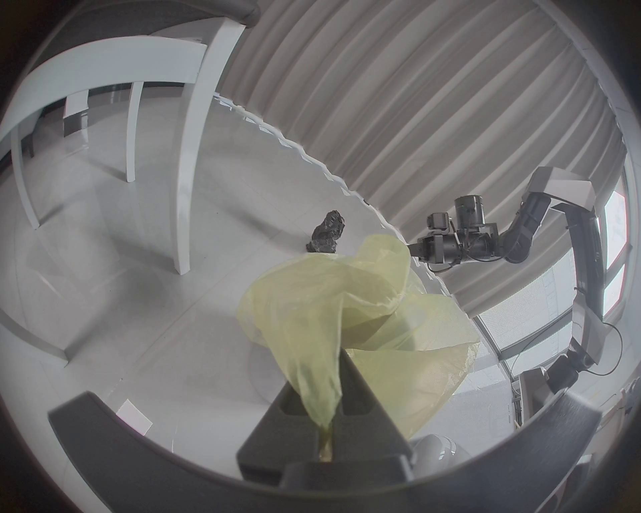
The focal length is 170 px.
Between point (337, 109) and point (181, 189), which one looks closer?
point (181, 189)

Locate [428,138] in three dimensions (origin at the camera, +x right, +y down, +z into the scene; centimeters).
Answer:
(66.7, -73.3, 83.1)

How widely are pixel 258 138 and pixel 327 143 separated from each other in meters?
0.471

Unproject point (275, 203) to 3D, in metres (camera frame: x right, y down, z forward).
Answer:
(-0.179, -0.210, 0.658)

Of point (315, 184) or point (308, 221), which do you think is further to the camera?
point (315, 184)

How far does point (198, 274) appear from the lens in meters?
0.349

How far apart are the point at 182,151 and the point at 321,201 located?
0.779m

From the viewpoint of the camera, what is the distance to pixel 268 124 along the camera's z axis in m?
1.138

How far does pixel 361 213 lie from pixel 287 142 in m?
0.778

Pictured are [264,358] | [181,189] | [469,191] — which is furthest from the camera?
[469,191]

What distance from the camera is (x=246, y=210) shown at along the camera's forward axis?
54.9cm

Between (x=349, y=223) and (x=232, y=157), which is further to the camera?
(x=349, y=223)

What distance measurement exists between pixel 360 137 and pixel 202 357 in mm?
1286

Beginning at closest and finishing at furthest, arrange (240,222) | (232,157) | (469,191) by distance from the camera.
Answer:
(240,222)
(232,157)
(469,191)

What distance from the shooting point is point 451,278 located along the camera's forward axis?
4.179 feet

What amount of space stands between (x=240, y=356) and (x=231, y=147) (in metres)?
0.905

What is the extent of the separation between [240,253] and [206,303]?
16.4 cm

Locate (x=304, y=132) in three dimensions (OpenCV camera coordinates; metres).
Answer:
(-0.119, -0.931, 1.119)

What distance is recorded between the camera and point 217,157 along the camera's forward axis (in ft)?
2.029

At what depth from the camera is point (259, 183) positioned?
2.213ft

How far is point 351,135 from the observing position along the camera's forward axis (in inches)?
39.60

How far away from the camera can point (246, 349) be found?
0.323m

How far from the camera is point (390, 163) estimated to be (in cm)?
103.0
